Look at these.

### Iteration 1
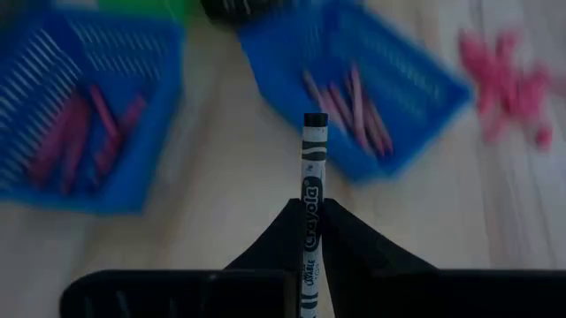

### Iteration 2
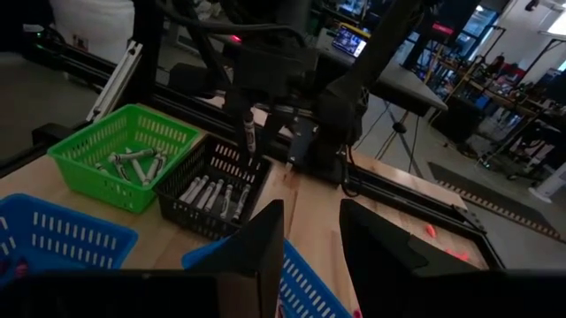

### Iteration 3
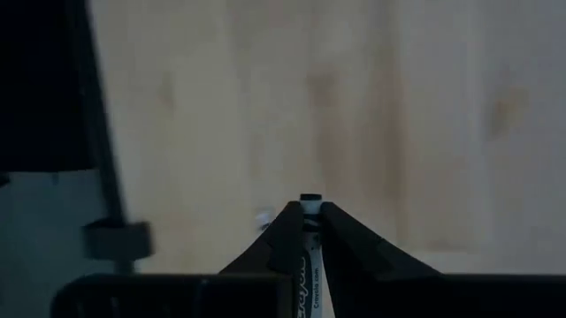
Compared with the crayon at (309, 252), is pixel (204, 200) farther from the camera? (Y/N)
Y
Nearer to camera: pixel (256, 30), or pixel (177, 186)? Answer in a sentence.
That's pixel (256, 30).
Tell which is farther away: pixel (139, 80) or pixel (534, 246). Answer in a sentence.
Pixel (139, 80) is the more distant one.
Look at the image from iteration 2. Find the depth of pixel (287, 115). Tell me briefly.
Close to 29.3 cm.
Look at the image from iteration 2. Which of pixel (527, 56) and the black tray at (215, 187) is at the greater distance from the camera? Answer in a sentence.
Pixel (527, 56) is deeper.
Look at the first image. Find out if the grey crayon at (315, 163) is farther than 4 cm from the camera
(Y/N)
Y
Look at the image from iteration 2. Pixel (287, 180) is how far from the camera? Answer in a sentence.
It's about 51.5 cm away.
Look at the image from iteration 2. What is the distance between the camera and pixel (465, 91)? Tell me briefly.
399.8 cm or so.
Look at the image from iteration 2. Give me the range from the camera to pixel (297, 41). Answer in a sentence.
It's roughly 27.5 cm from the lens.
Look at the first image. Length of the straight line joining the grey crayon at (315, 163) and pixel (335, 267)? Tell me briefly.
Just about 3.3 cm.
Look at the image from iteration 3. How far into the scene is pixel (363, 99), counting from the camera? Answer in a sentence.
I'd estimate 16.5 cm.
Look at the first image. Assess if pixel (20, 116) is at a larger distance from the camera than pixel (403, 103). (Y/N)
N
